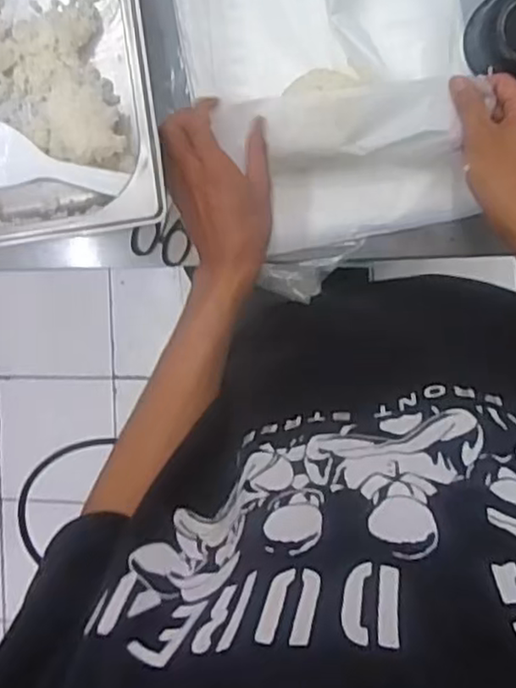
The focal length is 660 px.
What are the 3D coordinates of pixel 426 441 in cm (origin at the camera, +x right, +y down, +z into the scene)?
(8.2, 4.4, 34.5)

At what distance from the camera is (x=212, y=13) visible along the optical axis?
57.3cm

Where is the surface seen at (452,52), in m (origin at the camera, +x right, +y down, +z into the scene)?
(0.173, -0.263, 0.563)

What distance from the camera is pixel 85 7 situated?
0.584 metres

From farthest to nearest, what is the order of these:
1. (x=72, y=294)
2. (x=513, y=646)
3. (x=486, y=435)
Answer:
1. (x=72, y=294)
2. (x=486, y=435)
3. (x=513, y=646)

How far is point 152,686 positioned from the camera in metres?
0.251

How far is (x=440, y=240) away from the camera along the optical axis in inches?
23.97

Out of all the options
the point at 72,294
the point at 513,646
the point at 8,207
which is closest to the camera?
the point at 513,646

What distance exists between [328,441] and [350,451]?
1.8cm

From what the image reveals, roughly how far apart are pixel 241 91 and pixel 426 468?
0.410 meters

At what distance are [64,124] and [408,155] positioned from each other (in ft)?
1.049

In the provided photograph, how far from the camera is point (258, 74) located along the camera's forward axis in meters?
0.587

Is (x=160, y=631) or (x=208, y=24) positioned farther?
(x=208, y=24)

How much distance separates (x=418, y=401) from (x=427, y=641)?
15.8 centimetres

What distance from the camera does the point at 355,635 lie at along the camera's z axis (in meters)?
0.243

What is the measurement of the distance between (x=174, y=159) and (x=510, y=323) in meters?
0.341

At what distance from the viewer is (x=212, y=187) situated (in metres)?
0.510

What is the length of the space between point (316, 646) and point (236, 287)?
0.315m

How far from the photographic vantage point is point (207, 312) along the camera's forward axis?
50.8cm

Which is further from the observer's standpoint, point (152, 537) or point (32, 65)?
point (32, 65)

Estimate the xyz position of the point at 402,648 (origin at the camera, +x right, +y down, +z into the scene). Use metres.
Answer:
(0.045, 0.095, 0.236)

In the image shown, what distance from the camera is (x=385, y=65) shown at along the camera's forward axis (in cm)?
56.3

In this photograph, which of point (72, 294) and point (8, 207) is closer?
point (8, 207)
